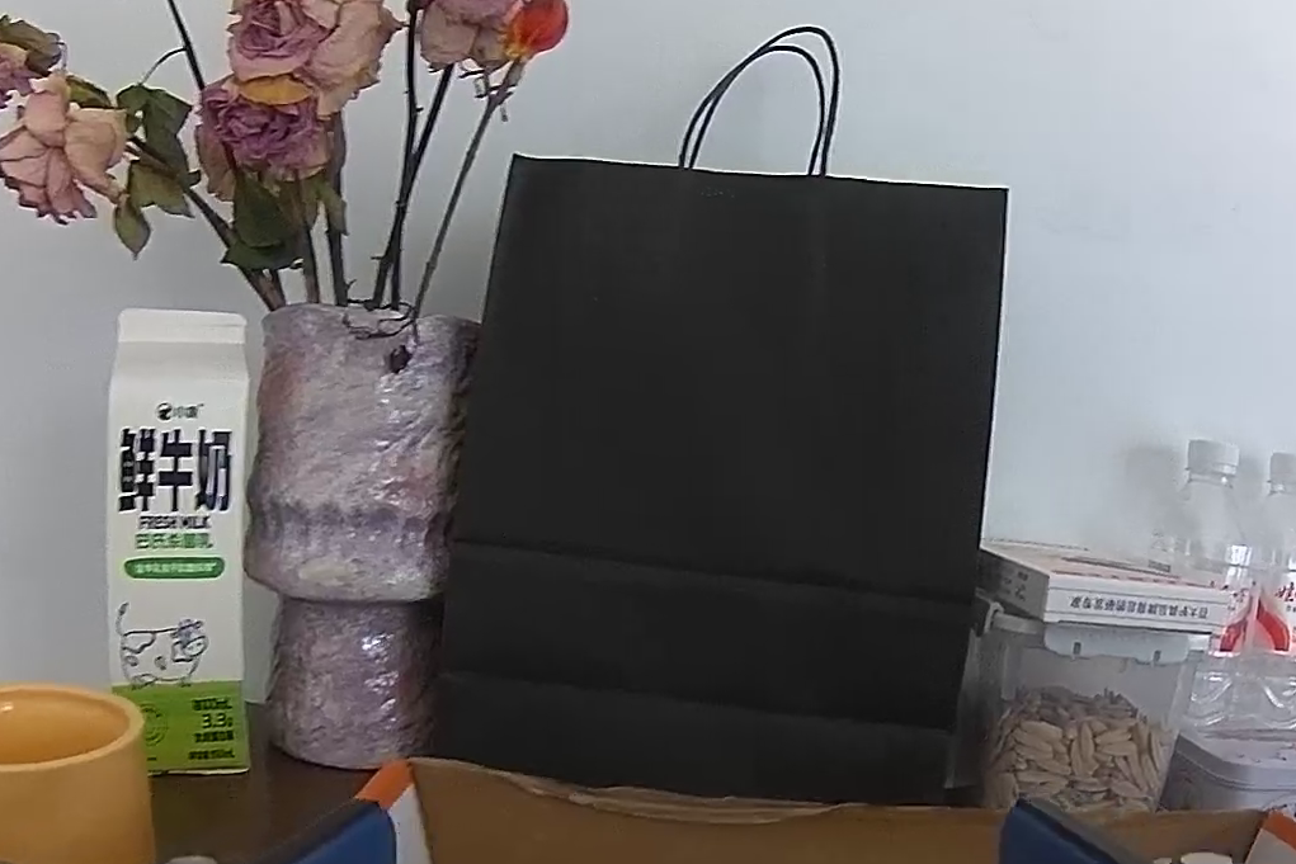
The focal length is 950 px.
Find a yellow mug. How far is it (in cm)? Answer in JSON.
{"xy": [13, 806], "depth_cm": 22.3}
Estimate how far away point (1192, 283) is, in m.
0.53
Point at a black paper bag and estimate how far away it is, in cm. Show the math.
Location: (731, 486)
Opposite edges: (472, 389), (987, 439)
Size in pixels = √((987 - 472)² + (439 - 389)²) = 517 px
Physical size ≈ 24.9 cm
Depth = focal length × physical size / size in pixels = 950 × 24.9 / 517 = 45.8 cm
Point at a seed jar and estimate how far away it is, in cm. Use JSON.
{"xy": [1079, 717], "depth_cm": 44.1}
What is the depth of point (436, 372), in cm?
45.9
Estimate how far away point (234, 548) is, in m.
0.43
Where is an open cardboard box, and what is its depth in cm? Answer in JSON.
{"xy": [832, 848], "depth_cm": 30.9}
